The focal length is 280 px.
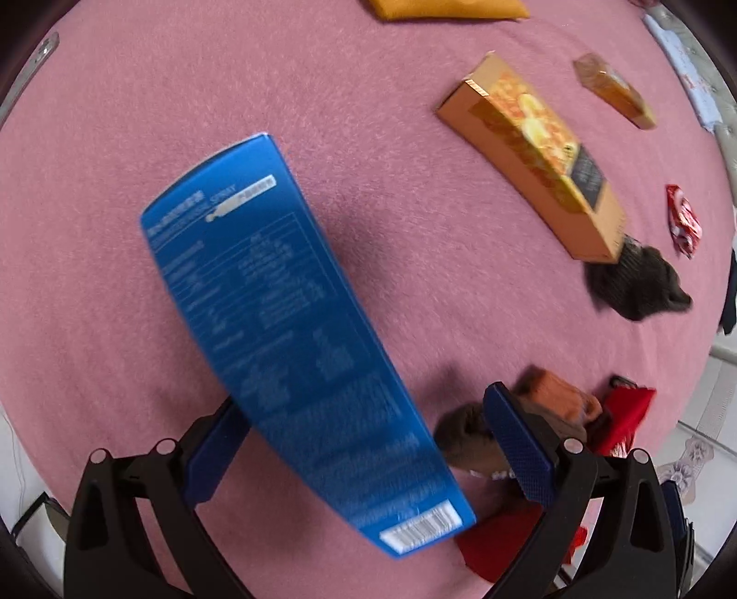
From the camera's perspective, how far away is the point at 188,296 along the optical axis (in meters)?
0.064

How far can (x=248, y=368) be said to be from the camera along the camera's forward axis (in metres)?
0.070

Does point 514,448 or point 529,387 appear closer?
point 514,448

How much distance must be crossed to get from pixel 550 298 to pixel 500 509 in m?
0.163

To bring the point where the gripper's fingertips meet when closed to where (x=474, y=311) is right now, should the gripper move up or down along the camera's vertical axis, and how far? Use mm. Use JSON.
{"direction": "up", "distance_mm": 33}

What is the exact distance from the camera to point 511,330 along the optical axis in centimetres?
13.0

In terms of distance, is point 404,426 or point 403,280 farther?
point 403,280

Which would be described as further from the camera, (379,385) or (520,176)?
(520,176)

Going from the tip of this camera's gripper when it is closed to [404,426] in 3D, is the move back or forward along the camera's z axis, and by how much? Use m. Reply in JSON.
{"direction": "back", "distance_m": 0.050}

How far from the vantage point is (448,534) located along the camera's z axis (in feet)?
0.317

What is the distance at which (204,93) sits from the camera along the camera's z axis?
0.083m

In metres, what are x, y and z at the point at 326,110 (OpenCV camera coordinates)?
(-0.018, -0.082, 0.096)

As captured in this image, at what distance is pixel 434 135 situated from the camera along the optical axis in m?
0.106

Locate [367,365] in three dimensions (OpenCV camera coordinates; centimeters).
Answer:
(0.0, 1.5, 7.5)

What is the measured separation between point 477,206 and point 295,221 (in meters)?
0.087

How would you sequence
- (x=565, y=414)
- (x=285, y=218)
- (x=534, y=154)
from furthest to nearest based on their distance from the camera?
(x=565, y=414) → (x=534, y=154) → (x=285, y=218)

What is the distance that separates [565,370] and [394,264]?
131 mm

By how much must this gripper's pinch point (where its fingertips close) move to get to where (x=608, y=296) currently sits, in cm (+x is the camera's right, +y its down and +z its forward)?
(15.8, -4.3, 0.7)

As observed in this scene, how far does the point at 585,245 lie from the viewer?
11.7 cm

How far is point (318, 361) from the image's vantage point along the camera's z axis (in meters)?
0.073

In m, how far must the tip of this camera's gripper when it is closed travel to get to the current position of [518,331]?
0.080

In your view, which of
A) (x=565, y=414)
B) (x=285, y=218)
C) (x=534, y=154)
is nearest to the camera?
(x=285, y=218)

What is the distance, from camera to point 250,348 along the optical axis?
0.227ft

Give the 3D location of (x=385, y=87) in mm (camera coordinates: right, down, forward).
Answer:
(7, -98, 98)

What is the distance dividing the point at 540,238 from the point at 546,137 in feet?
0.177

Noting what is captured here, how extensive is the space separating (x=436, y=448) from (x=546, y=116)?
146mm

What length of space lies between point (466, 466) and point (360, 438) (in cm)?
7.0
